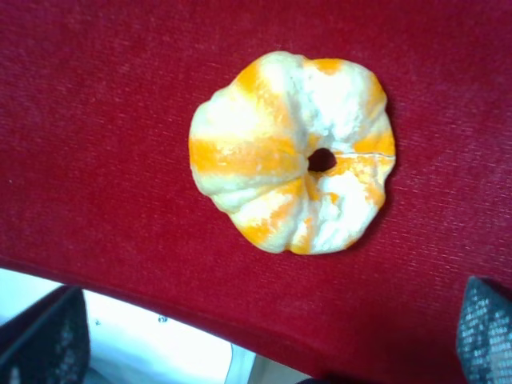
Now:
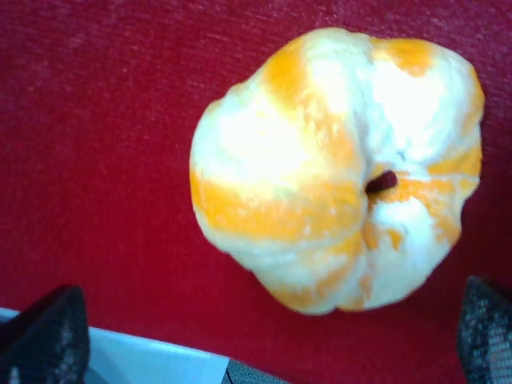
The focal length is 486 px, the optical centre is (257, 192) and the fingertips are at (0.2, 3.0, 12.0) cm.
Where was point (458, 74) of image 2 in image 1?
[359, 75]
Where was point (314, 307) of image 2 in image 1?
[272, 239]
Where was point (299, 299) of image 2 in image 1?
[261, 231]
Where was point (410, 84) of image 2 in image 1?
[326, 80]
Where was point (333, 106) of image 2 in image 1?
[274, 88]
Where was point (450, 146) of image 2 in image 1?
[362, 126]
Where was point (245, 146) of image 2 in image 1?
[221, 116]
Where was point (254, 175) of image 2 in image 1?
[225, 131]
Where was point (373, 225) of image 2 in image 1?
[318, 188]
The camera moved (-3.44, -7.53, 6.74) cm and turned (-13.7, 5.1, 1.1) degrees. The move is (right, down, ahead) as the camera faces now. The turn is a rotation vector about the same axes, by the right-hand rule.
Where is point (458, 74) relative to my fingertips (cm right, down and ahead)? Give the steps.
Match in image 1: (359, 75)
Lens distortion: small
With the camera's turn undone = (359, 75) rotated by (13.7, -5.1, -1.1) degrees = (318, -57)
Parallax in x = 318 − 458 = -140 px
Pixels from centre = 318 − 257 = 61 px
Depth = (focal length × move right − pixels from centre × move ahead) / parallax = (486 × (-3.44) − 61 × 6.74) / (-140) = (-1671.84 − 411.14) / (-140) = -2082.98 / (-140) = 14.9 cm
Right of the camera = (x − centre x) × depth / focal length = (458 − 257) × 14.9 / 486 = 6.2 cm
Down from the camera = (y − centre y) × depth / focal length = (74 − 192) × 14.9 / 486 = -3.6 cm
Offset = (right, down, depth) − fingertips = (6.2, -3.6, 14.9) − (0.2, 3.0, 12.0) = (6.0, -6.6, 2.9) cm
Between the fingers? no
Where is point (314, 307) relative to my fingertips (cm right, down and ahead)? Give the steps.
Match in image 1: (272, 239)
Lens distortion: small
With the camera's turn undone = (272, 239) rotated by (13.7, -5.1, -1.1) degrees = (228, 122)
Parallax in y = 122 − 307 = -185 px
Pixels from centre = 122 − 192 = -70 px
Depth = (focal length × move down − pixels from centre × move ahead) / parallax = (486 × (-7.53) − (-70) × 6.74) / (-185) = (-3659.58 − (-471.8)) / (-185) = -3187.78 / (-185) = 17.2 cm
Right of the camera = (x − centre x) × depth / focal length = (314 − 257) × 17.2 / 486 = 2.0 cm
Down from the camera = (y − centre y) × depth / focal length = (307 − 192) × 17.2 / 486 = 4.1 cm
Offset = (right, down, depth) − fingertips = (2.0, 4.1, 17.2) − (0.2, 3.0, 12.0) = (1.8, 1.1, 5.2) cm
Between the fingers? no
